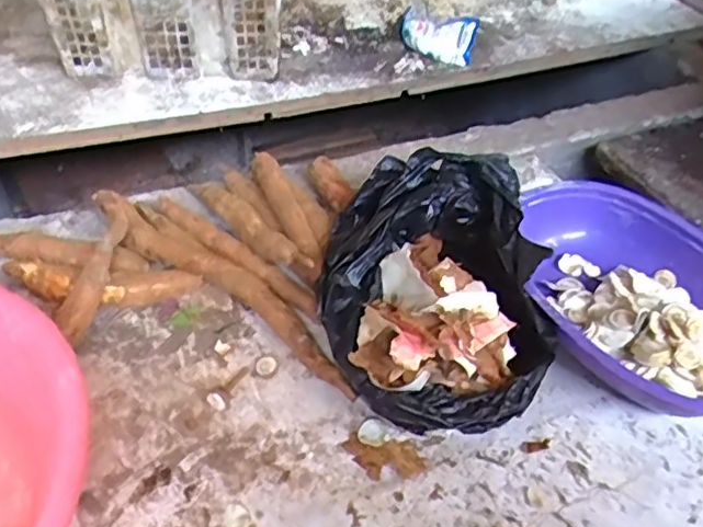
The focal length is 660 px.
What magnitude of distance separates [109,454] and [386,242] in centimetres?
32.4

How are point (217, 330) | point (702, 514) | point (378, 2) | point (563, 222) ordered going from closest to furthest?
1. point (702, 514)
2. point (217, 330)
3. point (563, 222)
4. point (378, 2)

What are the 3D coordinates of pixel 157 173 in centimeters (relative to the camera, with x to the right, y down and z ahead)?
(-47.8, -22.1, 162.9)

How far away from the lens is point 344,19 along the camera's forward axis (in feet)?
3.663

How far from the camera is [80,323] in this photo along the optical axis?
0.630 meters

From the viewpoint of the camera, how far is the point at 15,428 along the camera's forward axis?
555 mm

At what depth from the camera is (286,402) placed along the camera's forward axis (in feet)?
2.000

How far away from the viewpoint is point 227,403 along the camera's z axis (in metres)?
0.606

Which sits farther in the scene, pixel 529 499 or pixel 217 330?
pixel 217 330

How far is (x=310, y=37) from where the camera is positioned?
1.067 meters

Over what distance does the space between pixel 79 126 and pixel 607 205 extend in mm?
649

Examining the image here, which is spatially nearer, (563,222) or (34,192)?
(563,222)

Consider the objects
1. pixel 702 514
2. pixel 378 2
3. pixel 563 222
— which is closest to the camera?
pixel 702 514

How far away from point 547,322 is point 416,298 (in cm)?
12.4

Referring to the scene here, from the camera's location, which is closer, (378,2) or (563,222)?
(563,222)

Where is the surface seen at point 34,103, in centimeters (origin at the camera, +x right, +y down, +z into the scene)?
(-42.0, -21.2, 87.6)

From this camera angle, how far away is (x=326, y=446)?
580 millimetres

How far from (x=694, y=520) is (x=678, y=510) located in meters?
0.014

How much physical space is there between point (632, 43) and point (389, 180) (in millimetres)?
645

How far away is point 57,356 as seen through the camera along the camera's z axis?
507 millimetres

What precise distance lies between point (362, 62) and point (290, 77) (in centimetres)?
12.4

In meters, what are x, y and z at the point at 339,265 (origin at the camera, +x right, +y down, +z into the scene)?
(-0.012, 0.002, 0.640)

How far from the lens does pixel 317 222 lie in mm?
726
